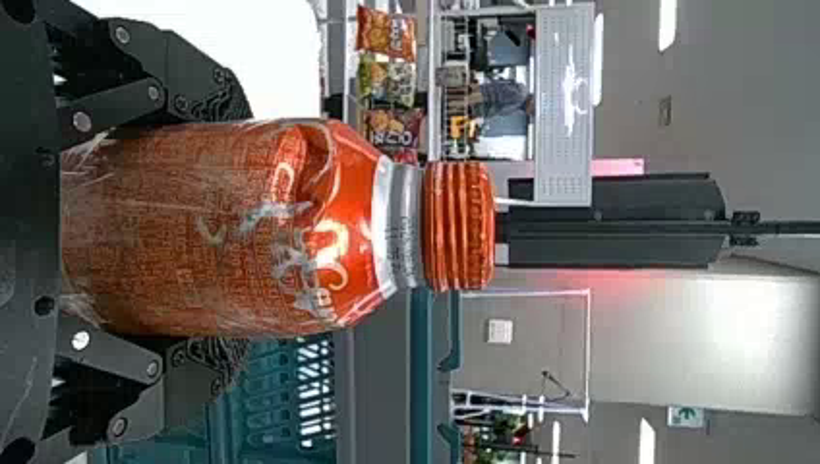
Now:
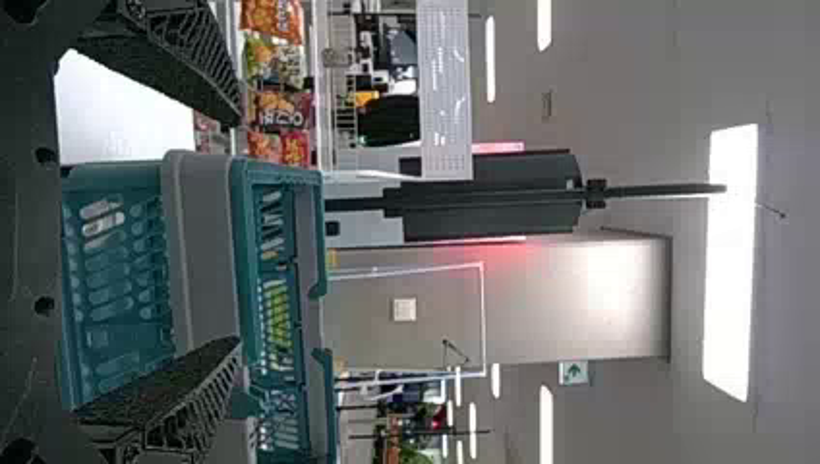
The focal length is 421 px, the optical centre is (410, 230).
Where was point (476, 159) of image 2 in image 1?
[596, 182]
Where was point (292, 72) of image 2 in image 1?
[404, 91]
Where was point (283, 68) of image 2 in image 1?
[395, 87]
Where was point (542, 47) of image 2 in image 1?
[662, 48]
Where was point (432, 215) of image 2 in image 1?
[543, 243]
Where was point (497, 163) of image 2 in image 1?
[622, 187]
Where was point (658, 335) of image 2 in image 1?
[808, 390]
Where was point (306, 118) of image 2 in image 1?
[415, 137]
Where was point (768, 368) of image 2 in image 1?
out of view
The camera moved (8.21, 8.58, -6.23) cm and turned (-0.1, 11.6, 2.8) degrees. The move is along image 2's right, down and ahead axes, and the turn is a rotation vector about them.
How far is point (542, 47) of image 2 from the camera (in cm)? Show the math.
In image 1: (662, 48)
Lens distortion: small
With the camera's turn undone = (662, 48) rotated by (0.1, -11.6, -2.8) degrees = (550, 54)
Shift in x = 550 - 542 = 8 px, too small to triangulate
Estimated depth ≈ 432.5 cm
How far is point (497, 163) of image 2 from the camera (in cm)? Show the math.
In image 1: (622, 187)
Lens distortion: small
With the camera's turn undone = (622, 187) rotated by (0.1, -11.6, -2.8) degrees = (522, 182)
Shift in x = 522 - 497 = 25 px
Pixels from centre = 522 - 410 = 112 px
Depth = (focal length · move right - pixels from centre · move ahead) / shift = (421 · 8.21 - 112 · (-6.23)) / 25 = (3456.41 - (-697.76)) / 25 = 4154.17 / 25 = 166.2 cm
